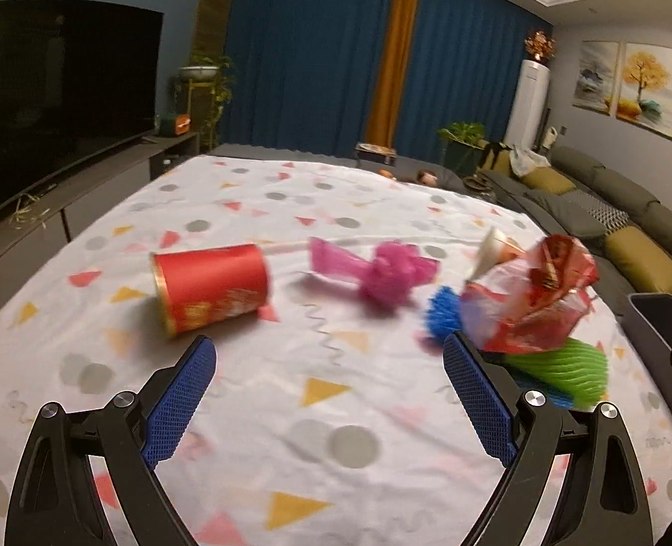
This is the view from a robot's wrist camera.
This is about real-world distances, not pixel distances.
The distance of point <439, 113> from point <348, 82> is about 3.4 feet.
The distance of point <282, 316> from point <142, 140> is about 6.3 feet.
The distance of point <559, 188> from point <187, 400> is about 8.6 feet.
The distance between the lens and point <439, 113> is 9.2 feet.
The estimated depth of point <348, 82> from the camera is 8.7 feet.
The distance from the camera to point <282, 316> minus the distance to point <499, 400> comes out to 0.6 feet.
Seen from the camera, point <142, 140> lies at a depth of 4.9 feet.
